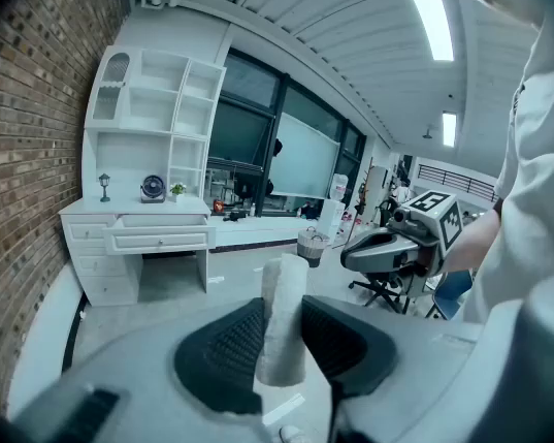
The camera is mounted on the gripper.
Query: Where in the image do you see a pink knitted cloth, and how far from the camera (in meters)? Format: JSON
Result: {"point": null, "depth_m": null}
Query: Say the depth of pixel (292, 138). (Unit: meters) Format: JSON
Result: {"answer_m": 2.26}
Query: Can you estimate how far the drawer near (158, 235) is from pixel (401, 133)? (Unit: meters) Format: JSON
Result: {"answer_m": 4.65}
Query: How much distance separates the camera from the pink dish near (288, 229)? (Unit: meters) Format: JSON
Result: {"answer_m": null}
Query: Given pixel (334, 250) and pixel (255, 149), return the one closer to the camera. Format: JSON
Result: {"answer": "pixel (255, 149)"}
